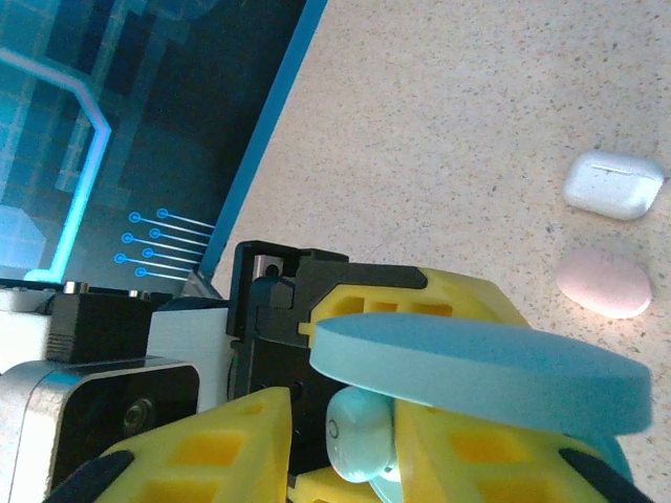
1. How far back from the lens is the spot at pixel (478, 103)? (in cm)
Approximately 40 centimeters.
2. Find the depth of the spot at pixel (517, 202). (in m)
Looks like 0.36 meters.
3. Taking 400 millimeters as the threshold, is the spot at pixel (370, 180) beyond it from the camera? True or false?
True
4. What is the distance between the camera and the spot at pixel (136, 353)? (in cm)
Close to 11 centimeters.
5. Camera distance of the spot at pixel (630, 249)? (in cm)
29 centimeters from the camera.
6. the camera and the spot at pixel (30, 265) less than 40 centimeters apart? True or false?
False
